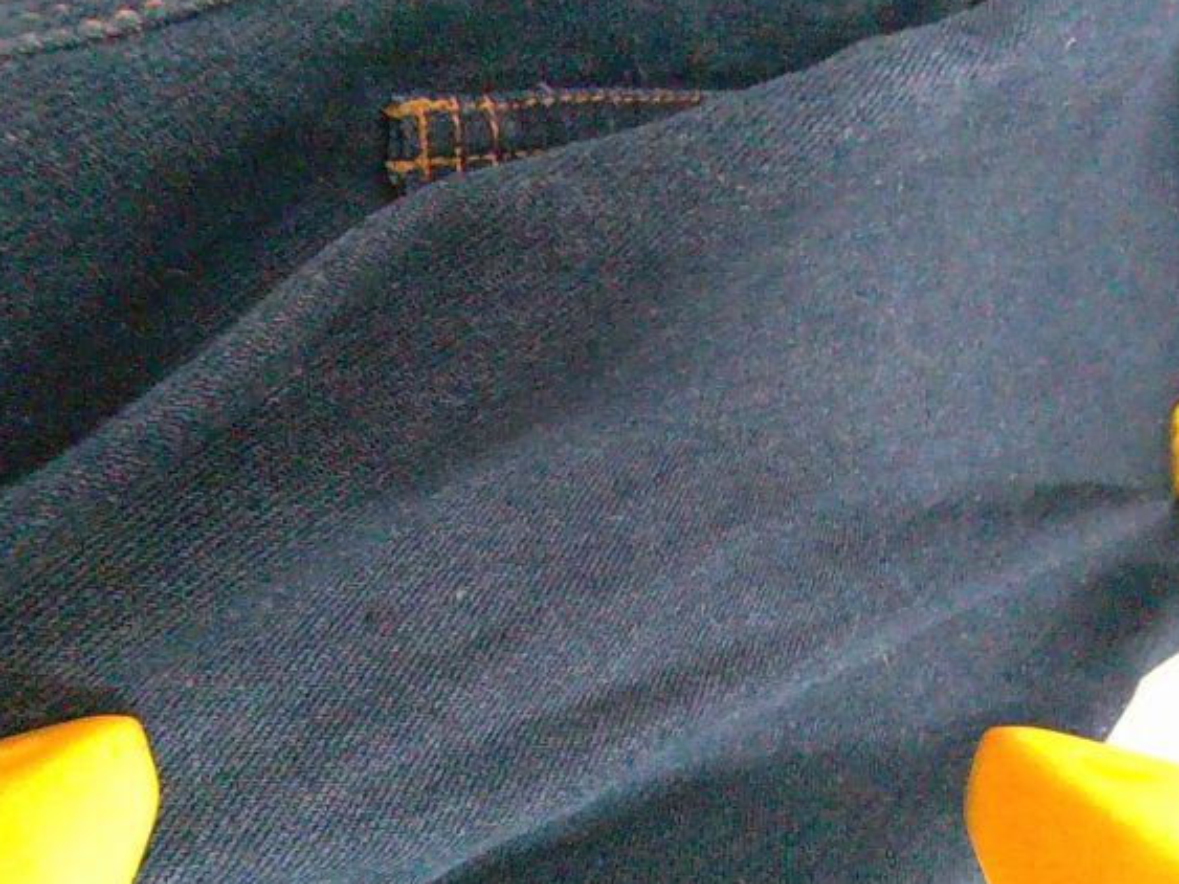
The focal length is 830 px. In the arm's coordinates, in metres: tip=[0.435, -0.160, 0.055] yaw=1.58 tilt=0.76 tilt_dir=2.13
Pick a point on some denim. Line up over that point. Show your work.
Denim: at (568, 539)
Where the gripper would land: (458, 707)
Offset right in the picture: about 0.019 m
Offset up in the picture: about 0.021 m
Picture right, in the arm's axes = (cos(yaw), sin(yaw)) = (cos(1.58), sin(1.58)) = (-0.009, 1.000)
Picture up, in the arm's axes = (-sin(yaw), cos(yaw)) = (-1.000, -0.009)
Move = offset right * picture right + offset up * picture up = 0.019 * (-0.009, 1.000) + 0.021 * (-1.000, -0.009) = (-0.021, 0.019) m
Goal = tip + move = (0.435, -0.160) + (-0.021, 0.019) = (0.414, -0.141) m
Distance to move = sqrt((-0.021)^2 + 0.019^2) = 0.028 m
Already lined up (within 0.02 m)? 0.028 >= 0.02, so no
